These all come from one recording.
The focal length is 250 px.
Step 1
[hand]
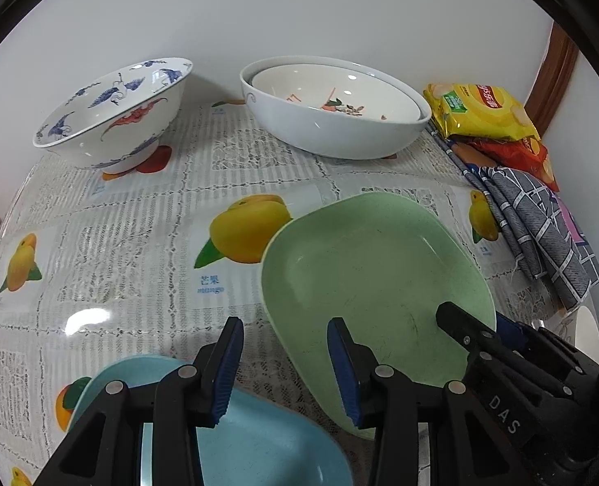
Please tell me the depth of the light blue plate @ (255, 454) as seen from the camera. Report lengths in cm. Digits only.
9.0
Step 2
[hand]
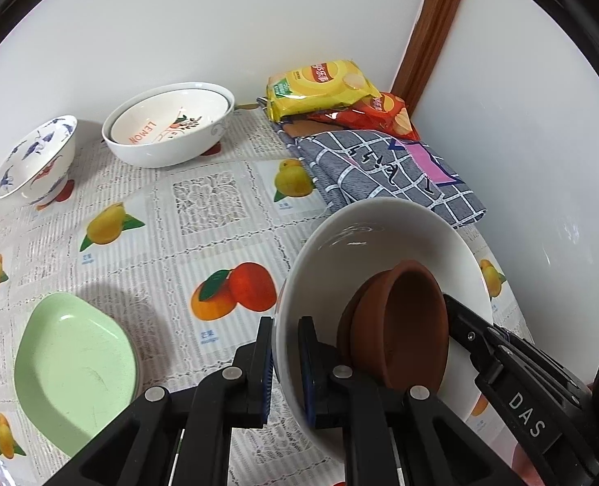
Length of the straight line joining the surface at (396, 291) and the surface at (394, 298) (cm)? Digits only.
0.4
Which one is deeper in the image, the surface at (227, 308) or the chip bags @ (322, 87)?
chip bags @ (322, 87)
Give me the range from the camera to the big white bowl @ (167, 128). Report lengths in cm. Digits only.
33.6
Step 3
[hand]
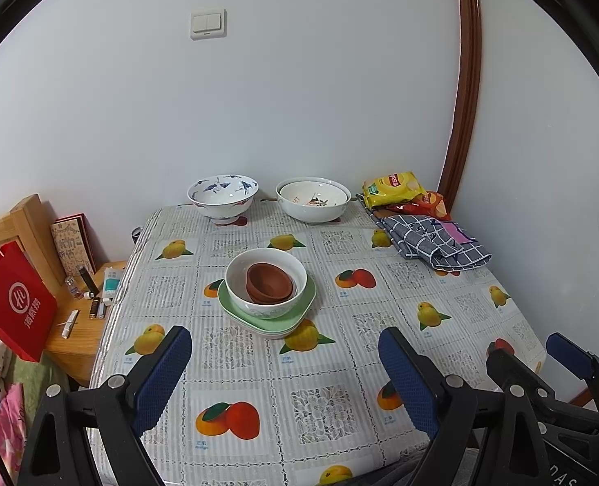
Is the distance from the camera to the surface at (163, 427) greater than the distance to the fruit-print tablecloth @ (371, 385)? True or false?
false
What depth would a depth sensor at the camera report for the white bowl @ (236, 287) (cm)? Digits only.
36.1
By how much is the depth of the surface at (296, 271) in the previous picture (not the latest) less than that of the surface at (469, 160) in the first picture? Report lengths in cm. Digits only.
18.4
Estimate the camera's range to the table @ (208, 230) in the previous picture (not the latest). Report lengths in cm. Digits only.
26.3
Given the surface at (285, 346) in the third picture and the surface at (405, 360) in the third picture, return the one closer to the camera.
surface at (405, 360) in the third picture
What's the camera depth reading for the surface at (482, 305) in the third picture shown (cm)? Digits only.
44.3
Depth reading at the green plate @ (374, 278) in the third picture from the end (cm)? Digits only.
16.3
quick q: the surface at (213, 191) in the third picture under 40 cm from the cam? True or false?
false
